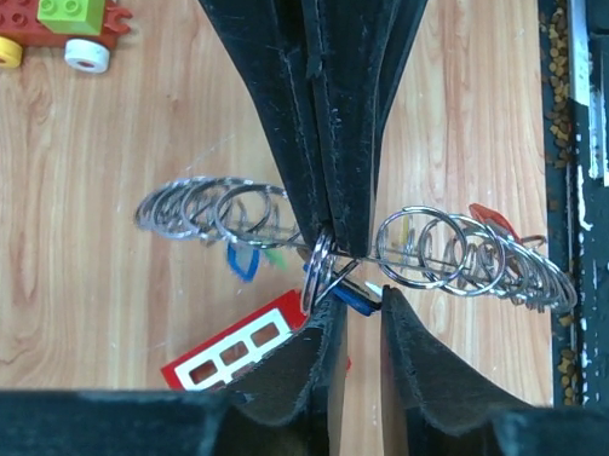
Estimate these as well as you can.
Question: State the lateral offset of the small toy car at <65, 16> with respect to the gripper tips. [cm] Reply in plain English.
Answer: The lateral offset of the small toy car at <65, 16> from the gripper fingertips is 19.5 centimetres left.

Question: Robot self-check: advance 40 centimetres in gripper direction; still short of the small toy car at <65, 16>? (yes/no)
Answer: no

